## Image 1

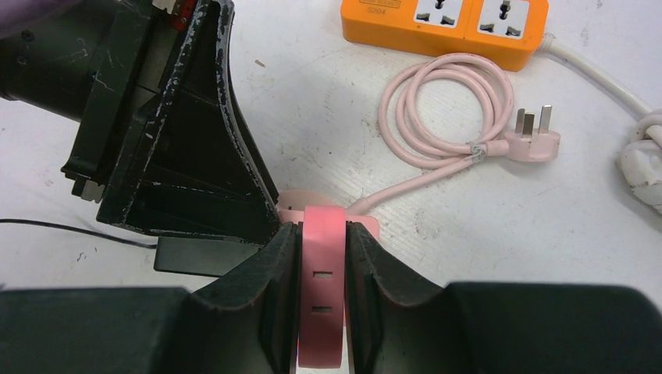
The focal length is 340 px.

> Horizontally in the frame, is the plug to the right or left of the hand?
Right.
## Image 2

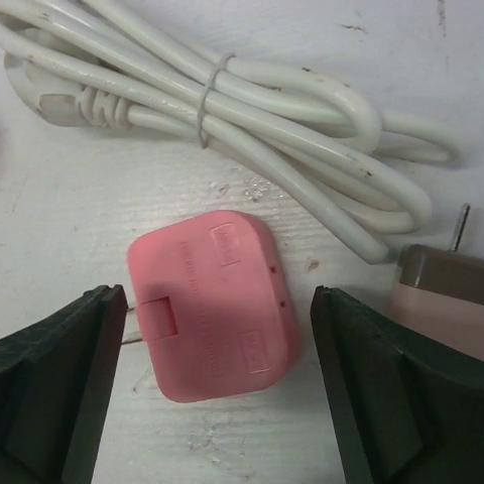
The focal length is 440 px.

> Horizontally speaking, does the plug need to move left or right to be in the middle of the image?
Left.
